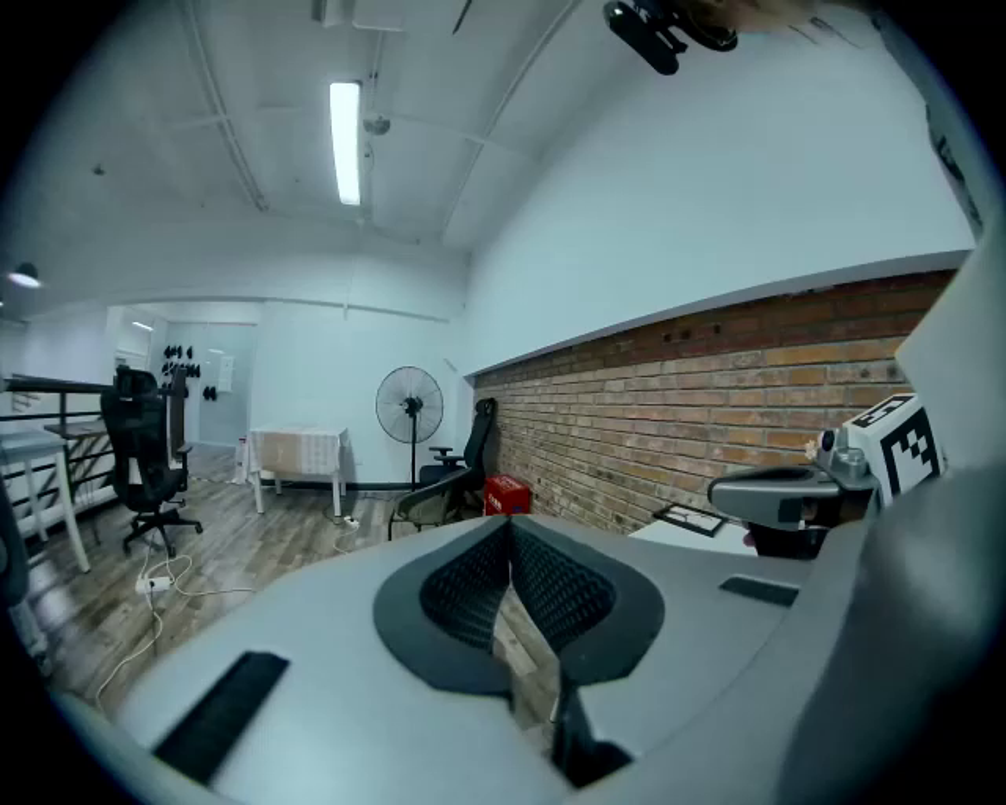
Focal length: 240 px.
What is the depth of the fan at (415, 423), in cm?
248.7
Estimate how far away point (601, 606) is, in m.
0.051
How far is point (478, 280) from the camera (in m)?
2.540
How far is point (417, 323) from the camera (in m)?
2.680
